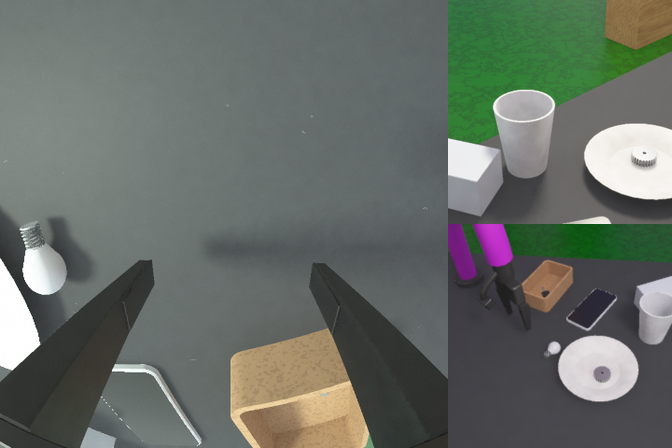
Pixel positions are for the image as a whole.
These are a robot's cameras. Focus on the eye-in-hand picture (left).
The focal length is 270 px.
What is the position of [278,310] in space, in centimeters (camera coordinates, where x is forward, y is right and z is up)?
(16.7, 3.6, -5.7)

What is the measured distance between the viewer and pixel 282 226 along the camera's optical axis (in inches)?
5.75

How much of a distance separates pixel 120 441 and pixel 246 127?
1.304ft

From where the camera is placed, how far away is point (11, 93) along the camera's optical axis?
0.12 m

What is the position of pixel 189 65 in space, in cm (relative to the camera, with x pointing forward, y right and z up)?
(11.7, -1.7, 7.9)

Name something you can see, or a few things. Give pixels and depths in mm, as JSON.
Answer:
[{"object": "bulb", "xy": [41, 261], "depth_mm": 133}, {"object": "phone", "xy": [148, 406], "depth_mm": 202}, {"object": "tray", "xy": [291, 382], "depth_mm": 142}]

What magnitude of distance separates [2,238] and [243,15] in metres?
0.22

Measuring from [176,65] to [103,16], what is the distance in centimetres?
5.6

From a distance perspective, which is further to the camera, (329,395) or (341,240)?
(329,395)

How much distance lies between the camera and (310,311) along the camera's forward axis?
0.548 feet

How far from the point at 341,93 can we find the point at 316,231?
3.06 inches

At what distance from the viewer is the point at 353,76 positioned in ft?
0.38

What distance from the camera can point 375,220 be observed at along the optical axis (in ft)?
0.47

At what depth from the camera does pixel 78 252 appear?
0.509ft

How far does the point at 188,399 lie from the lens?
0.21 m

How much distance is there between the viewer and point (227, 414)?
0.709ft

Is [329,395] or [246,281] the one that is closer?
[246,281]
